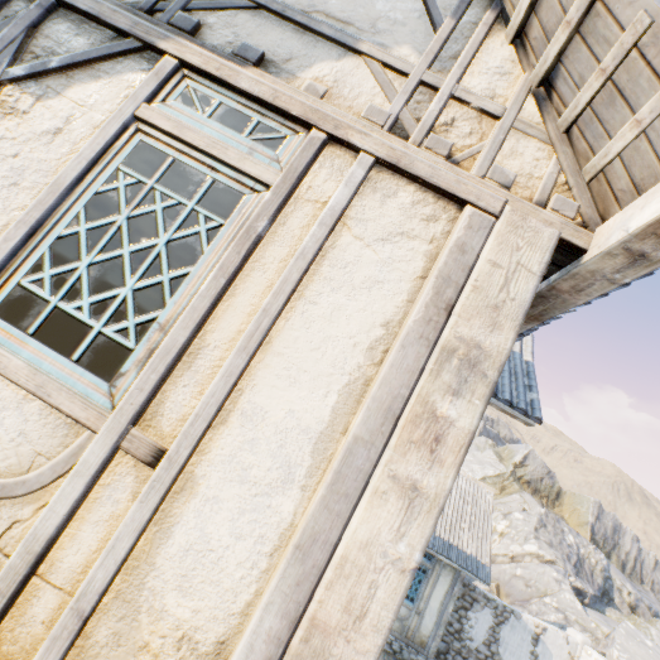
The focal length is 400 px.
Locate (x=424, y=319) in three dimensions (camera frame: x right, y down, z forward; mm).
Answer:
(475, -54, 1978)

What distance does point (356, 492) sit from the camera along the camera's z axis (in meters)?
1.81

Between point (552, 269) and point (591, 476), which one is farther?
point (591, 476)

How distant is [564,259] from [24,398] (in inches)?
114

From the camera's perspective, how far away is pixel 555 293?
2556mm

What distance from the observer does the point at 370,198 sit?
2.17 metres

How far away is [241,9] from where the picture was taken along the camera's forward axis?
2596 mm

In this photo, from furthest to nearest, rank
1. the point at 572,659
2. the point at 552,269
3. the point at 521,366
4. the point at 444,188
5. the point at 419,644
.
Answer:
the point at 572,659 > the point at 419,644 > the point at 521,366 > the point at 552,269 > the point at 444,188

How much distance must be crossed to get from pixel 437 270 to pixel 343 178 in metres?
0.72

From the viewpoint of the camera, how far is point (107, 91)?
232 centimetres

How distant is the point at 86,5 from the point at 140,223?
59.5 inches

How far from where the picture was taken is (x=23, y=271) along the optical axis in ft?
6.84

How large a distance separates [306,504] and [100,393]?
3.51 ft

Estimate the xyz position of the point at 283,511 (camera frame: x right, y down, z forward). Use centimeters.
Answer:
(-20, 79, 184)

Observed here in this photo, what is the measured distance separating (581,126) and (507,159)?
1.44 ft

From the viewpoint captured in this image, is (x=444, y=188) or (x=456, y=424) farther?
(x=444, y=188)

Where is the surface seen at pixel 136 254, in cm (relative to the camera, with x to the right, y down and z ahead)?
(-98, -39, 210)

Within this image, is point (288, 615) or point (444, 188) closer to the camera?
point (288, 615)

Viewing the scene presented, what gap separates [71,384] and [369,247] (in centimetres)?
156

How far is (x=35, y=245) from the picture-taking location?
6.94ft

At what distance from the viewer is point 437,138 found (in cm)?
232

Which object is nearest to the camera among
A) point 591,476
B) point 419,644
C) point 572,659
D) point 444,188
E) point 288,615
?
point 288,615

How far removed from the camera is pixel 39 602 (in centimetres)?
178
